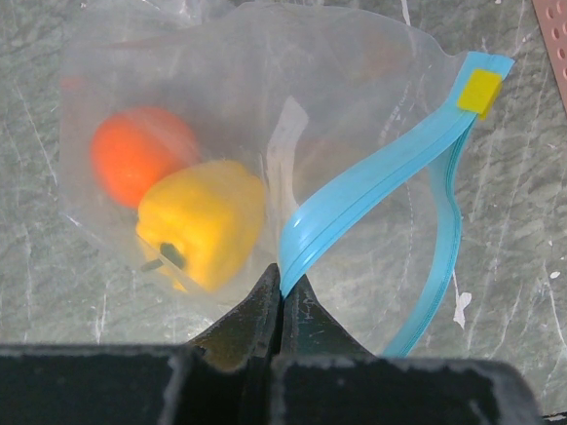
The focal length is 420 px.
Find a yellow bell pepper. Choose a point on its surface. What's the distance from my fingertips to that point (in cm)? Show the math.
Where the fingertips would meet: pixel (288, 273), depth: about 14.9 cm
Yellow bell pepper: pixel (200, 222), depth: about 25.4 cm
Ahead = object depth - fingertip depth = 25.4 - 14.9 = 10.5 cm
Right of the fingertips: about -5.8 cm
Down from the fingertips: about -1.8 cm
Total distance = sqrt(ahead^2 + right^2 + down^2) = sqrt(10.5^2 + (-5.8)^2 + (-1.8)^2) = 12.1 cm
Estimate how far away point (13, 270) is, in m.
0.371
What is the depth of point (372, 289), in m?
0.365
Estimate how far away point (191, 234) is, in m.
0.253
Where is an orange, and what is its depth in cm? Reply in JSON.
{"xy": [137, 163], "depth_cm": 27.5}
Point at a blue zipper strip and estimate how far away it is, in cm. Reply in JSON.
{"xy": [362, 187], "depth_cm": 11.6}
